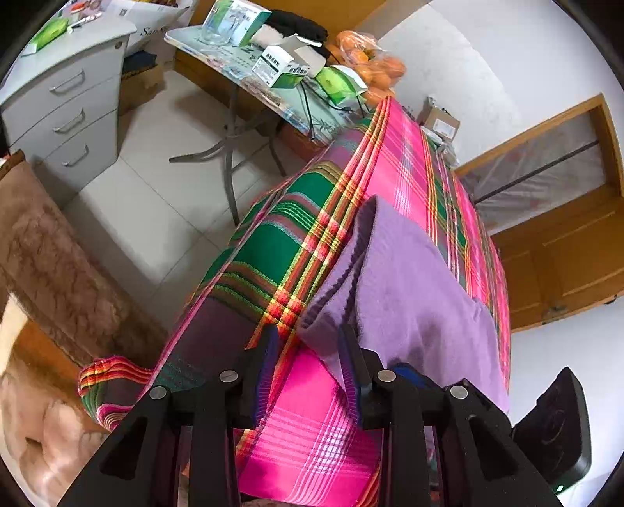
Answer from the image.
When the purple garment seen at 410,288 and the plaid-covered bed seen at 397,155 are compared by distance to the camera, the closer is the purple garment.
The camera sees the point at 250,318 at a depth of 13.2 centimeters.
The nearer to the camera, of the point at 359,273 and the point at 282,148, is the point at 359,273.
Of the point at 206,163 and the point at 302,298, the more remote from the camera is the point at 206,163.
Straight-line distance, the plaid-covered bed seen at 397,155 to the purple garment seen at 410,288: 23.2 centimeters.
